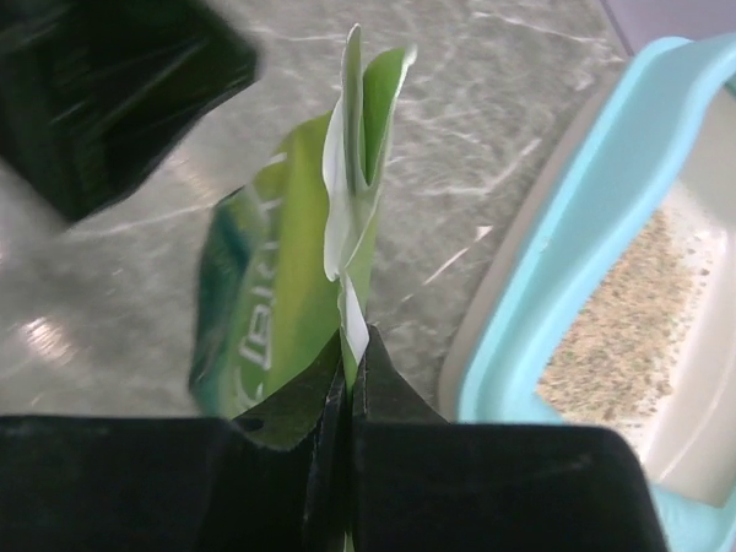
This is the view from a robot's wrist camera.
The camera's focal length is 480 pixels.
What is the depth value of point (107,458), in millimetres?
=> 33 millimetres
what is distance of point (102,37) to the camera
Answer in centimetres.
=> 10.3 centimetres
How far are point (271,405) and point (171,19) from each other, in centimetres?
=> 9.7 centimetres
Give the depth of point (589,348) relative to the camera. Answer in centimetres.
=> 49.4 centimetres
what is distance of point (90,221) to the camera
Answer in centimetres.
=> 35.7 centimetres
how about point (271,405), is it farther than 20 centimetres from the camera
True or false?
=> False
